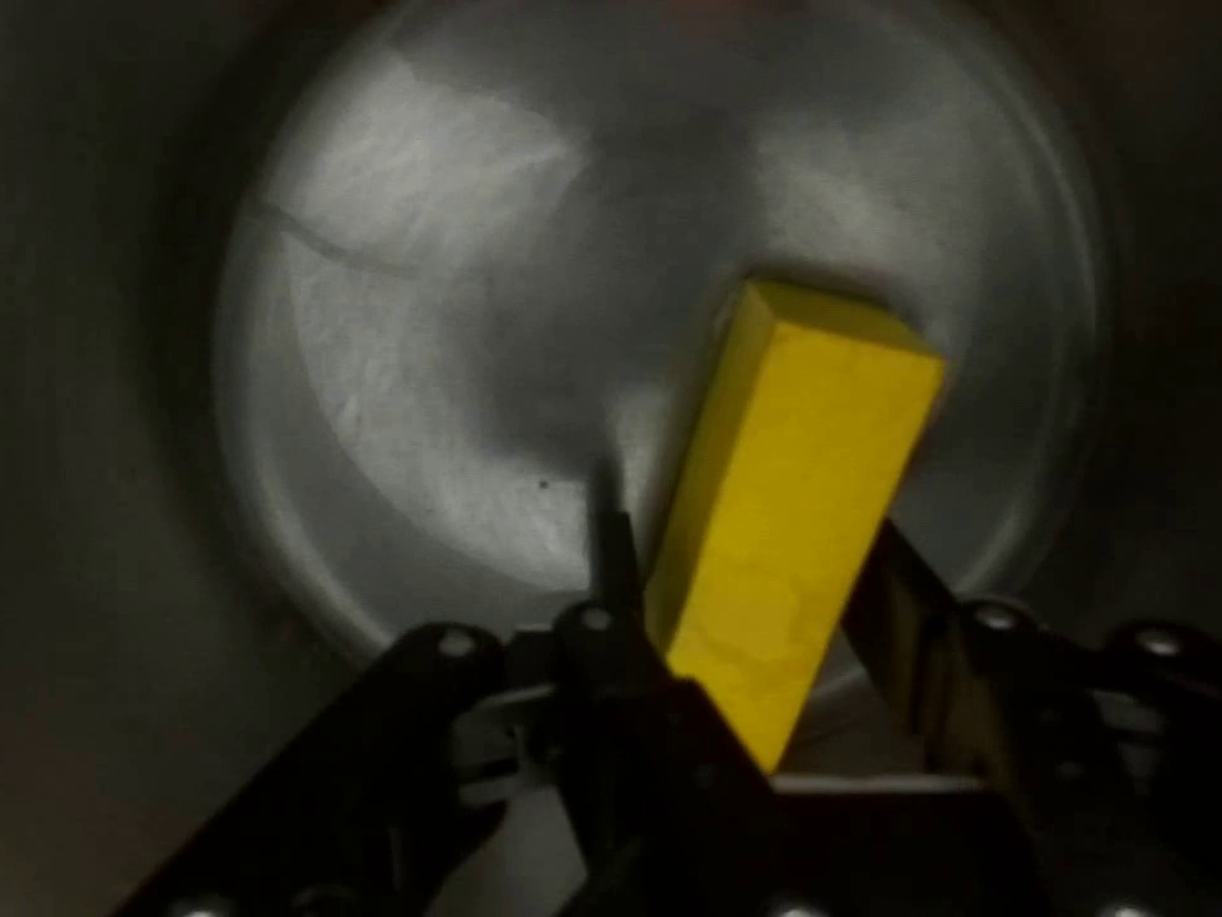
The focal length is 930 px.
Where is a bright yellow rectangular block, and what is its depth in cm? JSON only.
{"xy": [801, 484], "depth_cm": 14.3}
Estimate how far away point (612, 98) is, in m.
0.14
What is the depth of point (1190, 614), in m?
0.14
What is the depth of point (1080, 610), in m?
0.16
